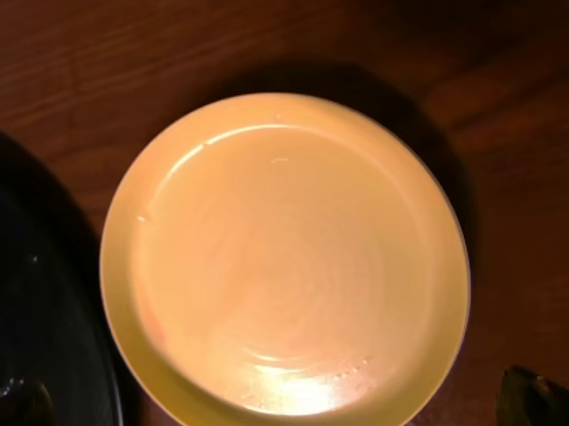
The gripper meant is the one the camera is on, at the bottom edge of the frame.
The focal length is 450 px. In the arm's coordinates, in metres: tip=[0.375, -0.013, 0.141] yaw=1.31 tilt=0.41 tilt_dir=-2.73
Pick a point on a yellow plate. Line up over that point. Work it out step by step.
Yellow plate: pixel (285, 267)
Spot straight below the gripper: (336, 285)
Error right in the picture ≈ -0.027 m
Error up in the picture ≈ 0.008 m
Picture right, in the arm's axes = (cos(yaw), sin(yaw)) = (cos(1.31), sin(1.31)) = (0.258, 0.966)
Picture up, in the arm's axes = (-sin(yaw), cos(yaw)) = (-0.966, 0.258)
Move = error right * picture right + error up * picture up = -0.027 * (0.258, 0.966) + 0.008 * (-0.966, 0.258) = (-0.015, -0.024) m
Goal = tip + move = (0.375, -0.013) + (-0.015, -0.024) = (0.360, -0.037) m
Length of the move = sqrt((-0.015)^2 + (-0.024)^2) = 0.028 m
Lined up before moving (within 0.02 m)? 0.028 >= 0.02, so no
